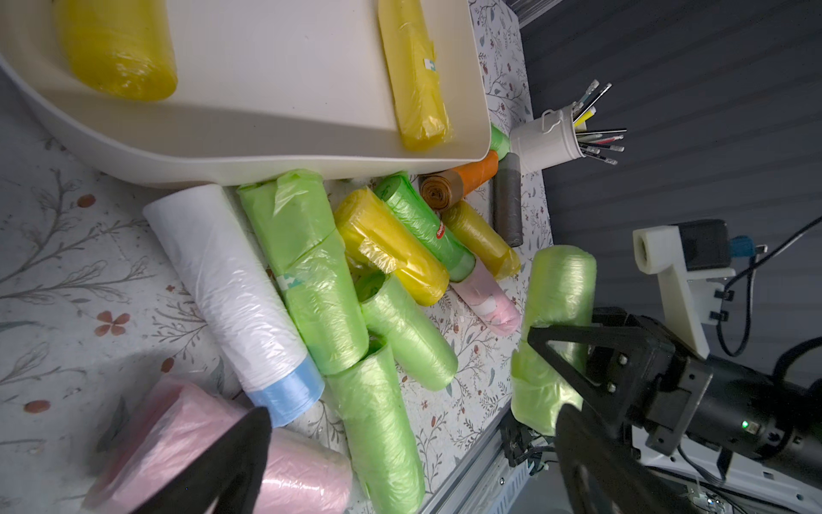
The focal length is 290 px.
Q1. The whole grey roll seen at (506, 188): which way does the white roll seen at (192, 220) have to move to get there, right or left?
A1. right

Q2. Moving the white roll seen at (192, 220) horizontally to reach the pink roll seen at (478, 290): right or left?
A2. right

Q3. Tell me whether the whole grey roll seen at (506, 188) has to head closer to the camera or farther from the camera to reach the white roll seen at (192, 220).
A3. closer

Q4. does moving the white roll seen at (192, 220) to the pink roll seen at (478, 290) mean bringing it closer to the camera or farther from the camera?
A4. farther

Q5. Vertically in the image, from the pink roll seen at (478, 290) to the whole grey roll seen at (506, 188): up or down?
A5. up

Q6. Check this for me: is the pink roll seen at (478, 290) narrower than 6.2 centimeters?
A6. yep

